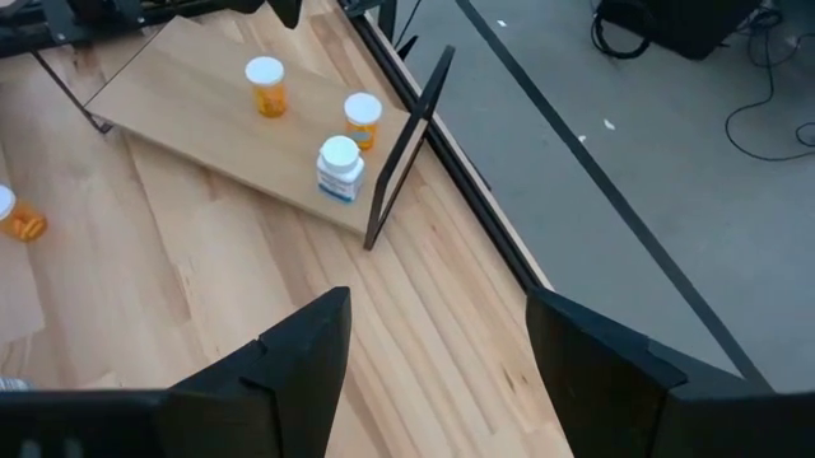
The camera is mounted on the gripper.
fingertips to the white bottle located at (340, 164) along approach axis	347 mm
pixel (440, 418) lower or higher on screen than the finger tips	Lower
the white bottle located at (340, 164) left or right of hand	Left
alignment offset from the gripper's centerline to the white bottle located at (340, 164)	79 mm left, then 35 mm down
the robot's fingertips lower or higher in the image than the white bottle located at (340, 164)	Lower
